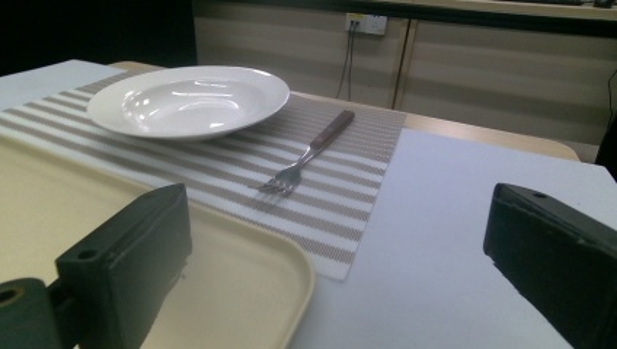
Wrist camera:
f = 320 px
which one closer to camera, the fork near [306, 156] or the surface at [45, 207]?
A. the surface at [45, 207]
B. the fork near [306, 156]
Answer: A
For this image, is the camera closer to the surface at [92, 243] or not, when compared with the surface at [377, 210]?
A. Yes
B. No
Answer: A
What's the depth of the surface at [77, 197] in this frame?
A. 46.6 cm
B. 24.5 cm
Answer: B
